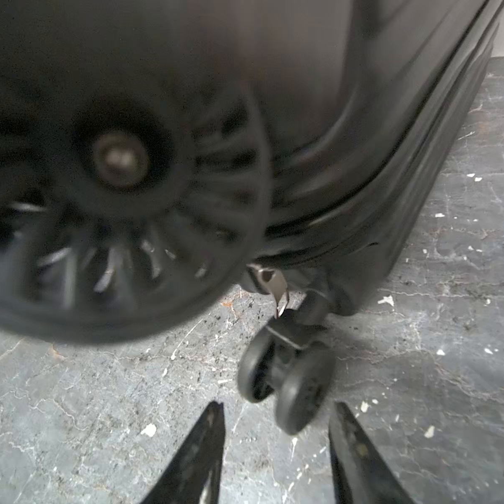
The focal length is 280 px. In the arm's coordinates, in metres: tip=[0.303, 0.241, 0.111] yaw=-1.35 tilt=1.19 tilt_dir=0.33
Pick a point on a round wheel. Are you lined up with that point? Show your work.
Round wheel: pixel (301, 394)
Where the gripper would land if it went straight down: (328, 457)
Gap right in the image ≈ -0.003 m
Gap up in the image ≈ 0.017 m
Image right, in the arm's axes = (cos(yaw), sin(yaw)) = (cos(-1.35), sin(-1.35)) = (0.219, -0.976)
Image up, in the arm's axes = (-sin(yaw), cos(yaw)) = (0.976, 0.219)
Move = gap right * image right + gap up * image up = -0.003 * (0.219, -0.976) + 0.017 * (0.976, 0.219) = (0.016, 0.007) m
New position = tip + move = (0.303, 0.241) + (0.016, 0.007) = (0.319, 0.248) m
Distance to move = sqrt(0.016^2 + 0.007^2) = 0.017 m
Lined up (within 0.02 m)? 0.017 < 0.02, so yes
